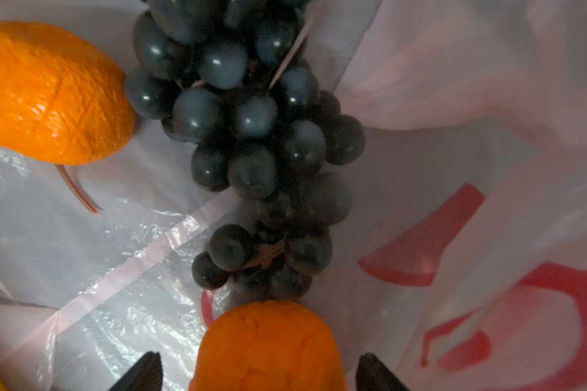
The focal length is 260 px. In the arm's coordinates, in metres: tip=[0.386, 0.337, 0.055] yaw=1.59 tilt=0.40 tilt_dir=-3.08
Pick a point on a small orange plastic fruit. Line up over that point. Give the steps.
Small orange plastic fruit: at (37, 85)
Going straight down, the gripper lands at: (257, 365)
Error right in the picture ≈ -0.069 m
Error up in the picture ≈ 0.089 m
Picture right, in the arm's axes = (cos(yaw), sin(yaw)) = (cos(1.59), sin(1.59)) = (-0.019, 1.000)
Picture up, in the arm's axes = (-sin(yaw), cos(yaw)) = (-1.000, -0.019)
Move = error right · picture right + error up · picture up = -0.069 · (-0.019, 1.000) + 0.089 · (-1.000, -0.019) = (-0.088, -0.071) m
Target = tip + move = (0.386, 0.337) + (-0.088, -0.071) = (0.298, 0.266) m
Distance to move = √((-0.088)² + (-0.071)²) = 0.113 m
Lined up already (within 0.02 m)? 0.113 ≥ 0.02, so no
